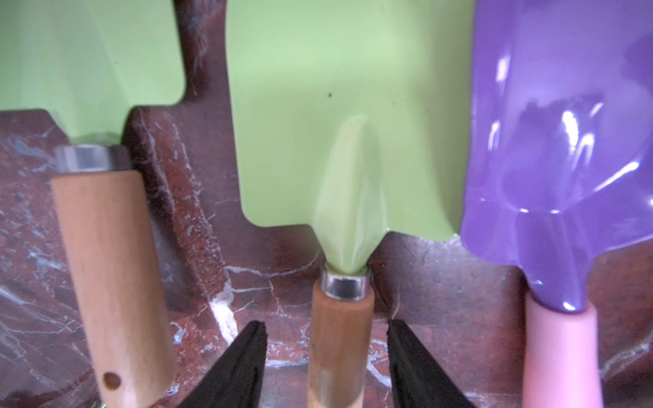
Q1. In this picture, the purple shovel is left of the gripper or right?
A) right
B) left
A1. A

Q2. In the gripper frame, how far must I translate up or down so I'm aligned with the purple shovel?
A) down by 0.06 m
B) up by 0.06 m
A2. B

